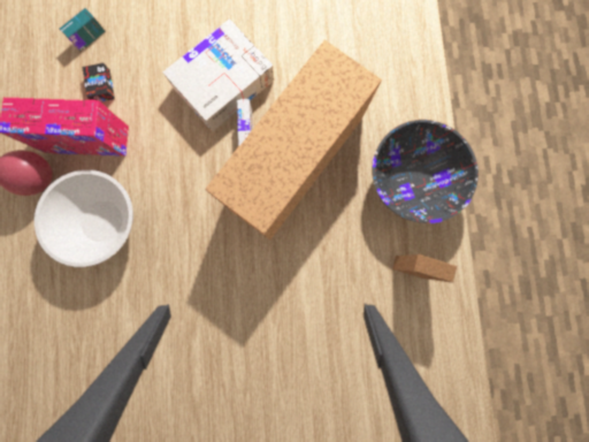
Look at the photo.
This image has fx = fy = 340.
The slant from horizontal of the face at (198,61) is 0 degrees.
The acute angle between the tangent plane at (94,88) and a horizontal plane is 0 degrees.
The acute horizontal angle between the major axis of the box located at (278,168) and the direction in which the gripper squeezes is 53 degrees.
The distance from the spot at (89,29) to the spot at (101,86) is 9.8 centimeters.
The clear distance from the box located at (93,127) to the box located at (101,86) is 3.5 centimeters.
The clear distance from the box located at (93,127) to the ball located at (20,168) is 0.8 centimeters.
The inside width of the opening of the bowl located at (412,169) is 14.1 centimeters.
